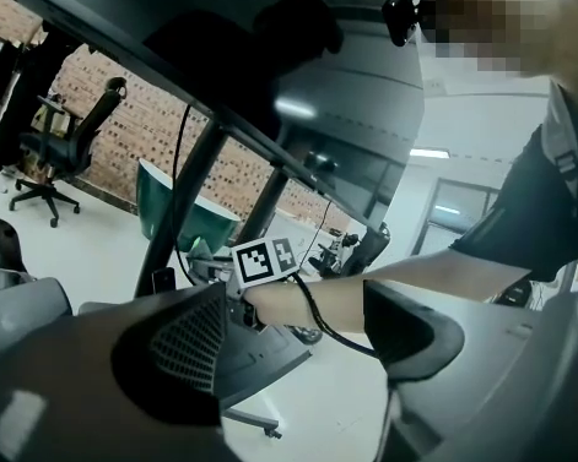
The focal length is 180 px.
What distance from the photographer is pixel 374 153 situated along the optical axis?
463mm

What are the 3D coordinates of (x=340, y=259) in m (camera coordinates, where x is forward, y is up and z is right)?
(1.863, -0.296, 0.519)

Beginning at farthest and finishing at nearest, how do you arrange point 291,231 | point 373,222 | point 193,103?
point 291,231
point 373,222
point 193,103

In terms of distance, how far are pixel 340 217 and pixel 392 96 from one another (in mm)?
3519

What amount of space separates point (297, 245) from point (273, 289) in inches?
98.94

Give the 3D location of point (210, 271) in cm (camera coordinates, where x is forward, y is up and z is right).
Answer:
(31.9, -7.4, -13.8)

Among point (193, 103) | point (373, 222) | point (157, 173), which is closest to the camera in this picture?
point (193, 103)

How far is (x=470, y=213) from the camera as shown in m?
2.42

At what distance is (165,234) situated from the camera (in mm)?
322

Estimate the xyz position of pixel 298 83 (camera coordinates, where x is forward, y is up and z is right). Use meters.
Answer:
(0.209, 0.206, 0.012)

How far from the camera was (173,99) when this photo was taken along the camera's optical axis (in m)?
1.63

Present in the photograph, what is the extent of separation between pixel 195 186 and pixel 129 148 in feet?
7.36

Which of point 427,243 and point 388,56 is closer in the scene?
point 388,56

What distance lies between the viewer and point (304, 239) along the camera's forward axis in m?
2.81

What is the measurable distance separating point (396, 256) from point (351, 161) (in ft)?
11.03

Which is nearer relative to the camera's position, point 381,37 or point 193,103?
point 193,103

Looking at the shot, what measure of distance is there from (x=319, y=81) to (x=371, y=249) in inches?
70.58

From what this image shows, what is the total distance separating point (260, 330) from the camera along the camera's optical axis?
1.025ft

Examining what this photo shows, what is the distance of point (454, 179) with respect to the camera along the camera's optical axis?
269.9 cm

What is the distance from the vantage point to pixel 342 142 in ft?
1.11

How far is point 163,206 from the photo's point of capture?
4.982 ft

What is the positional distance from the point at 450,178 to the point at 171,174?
4.64 meters

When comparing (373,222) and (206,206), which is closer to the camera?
(373,222)
